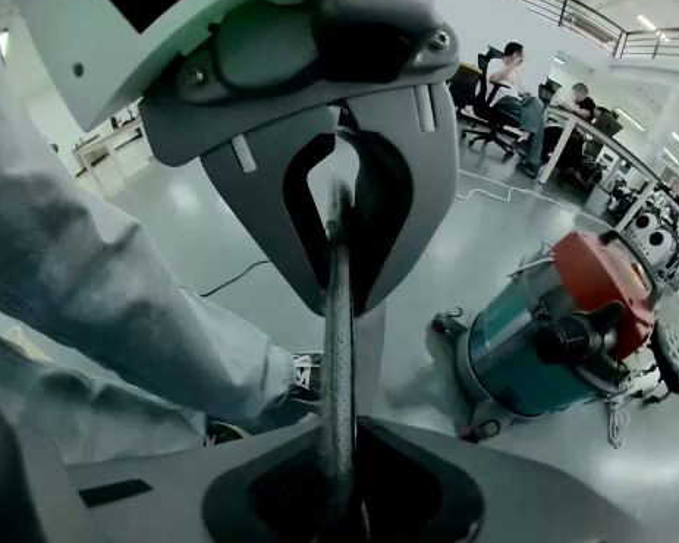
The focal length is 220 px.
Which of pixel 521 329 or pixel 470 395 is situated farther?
pixel 470 395

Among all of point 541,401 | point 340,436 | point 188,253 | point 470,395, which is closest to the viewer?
point 340,436

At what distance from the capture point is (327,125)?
3.40 inches

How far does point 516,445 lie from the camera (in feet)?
1.099

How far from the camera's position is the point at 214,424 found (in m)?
0.376

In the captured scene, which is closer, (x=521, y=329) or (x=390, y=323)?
(x=521, y=329)

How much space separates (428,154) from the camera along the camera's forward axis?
0.095 m

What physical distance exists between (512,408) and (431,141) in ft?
1.696

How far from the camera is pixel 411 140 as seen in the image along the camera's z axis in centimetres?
9.1

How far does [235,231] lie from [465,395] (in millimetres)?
893

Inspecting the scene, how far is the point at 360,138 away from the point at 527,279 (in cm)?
35.7

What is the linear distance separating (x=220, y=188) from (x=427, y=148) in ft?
0.315

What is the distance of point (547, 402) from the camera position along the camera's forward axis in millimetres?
279

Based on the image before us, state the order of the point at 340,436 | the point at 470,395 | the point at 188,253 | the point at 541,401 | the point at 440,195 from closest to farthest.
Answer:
the point at 340,436 < the point at 440,195 < the point at 541,401 < the point at 470,395 < the point at 188,253

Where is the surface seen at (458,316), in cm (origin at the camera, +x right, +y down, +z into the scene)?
(28.8, 10.3, 48.5)

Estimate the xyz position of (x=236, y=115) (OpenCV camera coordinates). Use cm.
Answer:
(-4.2, -6.5, 7.9)

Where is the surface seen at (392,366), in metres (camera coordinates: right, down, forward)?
(0.128, 0.228, 0.494)

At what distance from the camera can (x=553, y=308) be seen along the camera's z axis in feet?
0.771

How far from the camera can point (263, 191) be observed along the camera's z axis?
0.326ft

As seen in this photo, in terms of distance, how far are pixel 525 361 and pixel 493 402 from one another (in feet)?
0.441

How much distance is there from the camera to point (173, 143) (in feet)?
0.259

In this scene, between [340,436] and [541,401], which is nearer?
[340,436]

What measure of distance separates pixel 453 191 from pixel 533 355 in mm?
362
